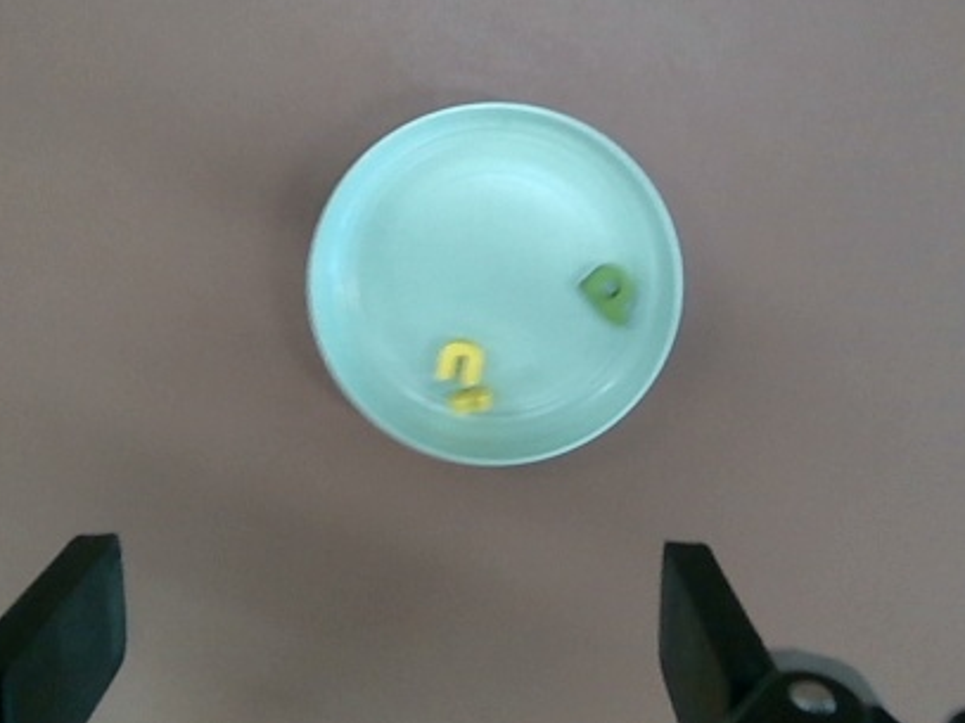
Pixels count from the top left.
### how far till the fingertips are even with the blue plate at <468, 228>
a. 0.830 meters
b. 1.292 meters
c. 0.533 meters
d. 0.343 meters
d.

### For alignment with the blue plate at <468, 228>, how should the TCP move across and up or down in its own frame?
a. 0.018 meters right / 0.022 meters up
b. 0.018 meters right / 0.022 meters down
a.

